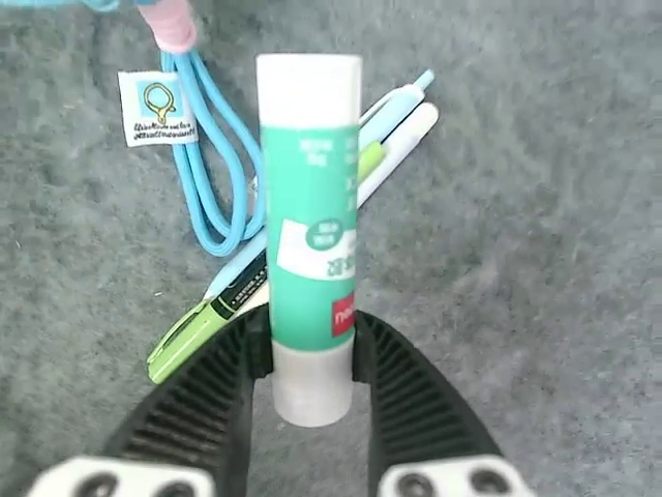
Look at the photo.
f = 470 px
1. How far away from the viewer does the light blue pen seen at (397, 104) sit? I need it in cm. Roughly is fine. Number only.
21
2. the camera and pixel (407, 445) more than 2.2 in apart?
Yep
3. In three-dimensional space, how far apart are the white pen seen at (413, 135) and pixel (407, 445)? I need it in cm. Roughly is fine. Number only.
15
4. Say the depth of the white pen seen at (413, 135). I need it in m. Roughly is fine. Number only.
0.21
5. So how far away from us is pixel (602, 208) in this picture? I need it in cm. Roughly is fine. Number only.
23
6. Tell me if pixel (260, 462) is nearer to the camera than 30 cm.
Yep
